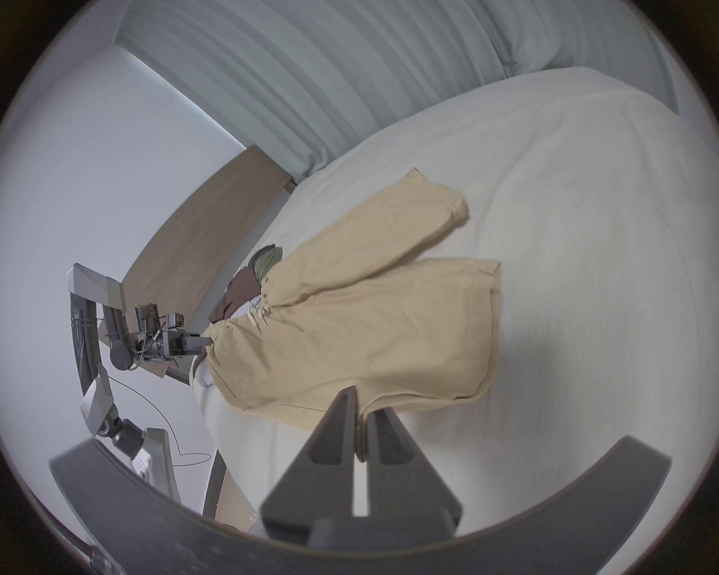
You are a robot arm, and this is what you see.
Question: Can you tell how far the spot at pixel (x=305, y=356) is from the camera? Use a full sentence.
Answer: Along the camera's viewing axis, the spot at pixel (x=305, y=356) is 243 millimeters out.

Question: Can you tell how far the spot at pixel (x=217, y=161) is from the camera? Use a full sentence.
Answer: Relative to the camera, the spot at pixel (x=217, y=161) sits at a depth of 963 millimeters.

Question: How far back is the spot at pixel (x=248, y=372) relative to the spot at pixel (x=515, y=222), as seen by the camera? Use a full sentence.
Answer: Seen from the camera, the spot at pixel (x=248, y=372) lies further off than the spot at pixel (x=515, y=222) by about 111 millimeters.

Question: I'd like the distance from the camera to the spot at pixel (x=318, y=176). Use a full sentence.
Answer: Along the camera's viewing axis, the spot at pixel (x=318, y=176) is 1087 millimeters out.

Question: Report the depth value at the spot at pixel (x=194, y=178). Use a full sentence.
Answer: The camera sees the spot at pixel (x=194, y=178) at a depth of 858 millimeters.

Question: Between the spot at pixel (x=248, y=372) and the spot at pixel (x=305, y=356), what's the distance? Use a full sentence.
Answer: Measured point to point, the spot at pixel (x=248, y=372) and the spot at pixel (x=305, y=356) are 124 millimeters apart.

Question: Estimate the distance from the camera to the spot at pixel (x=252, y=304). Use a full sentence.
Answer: The photo places the spot at pixel (x=252, y=304) at a depth of 487 millimeters.

